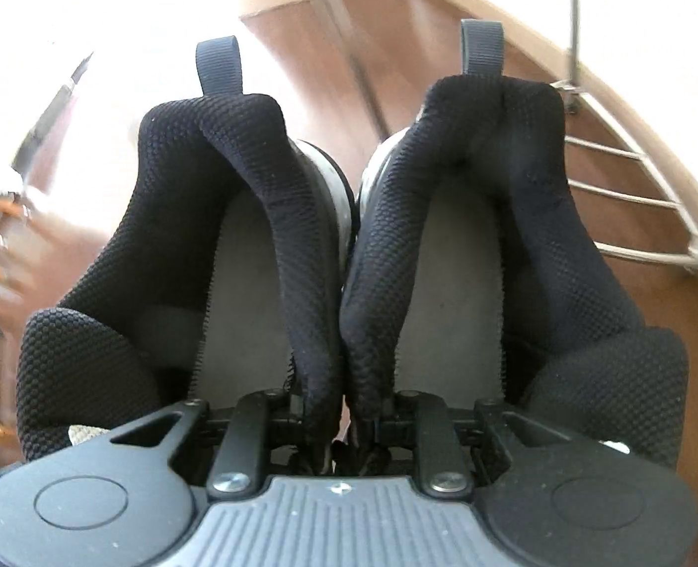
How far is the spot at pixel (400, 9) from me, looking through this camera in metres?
0.798 meters
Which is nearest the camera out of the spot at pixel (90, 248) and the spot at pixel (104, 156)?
The spot at pixel (90, 248)
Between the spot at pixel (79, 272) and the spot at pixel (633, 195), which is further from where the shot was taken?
The spot at pixel (79, 272)
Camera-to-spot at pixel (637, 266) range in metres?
0.364 meters
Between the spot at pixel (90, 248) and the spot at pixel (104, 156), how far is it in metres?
0.466 meters
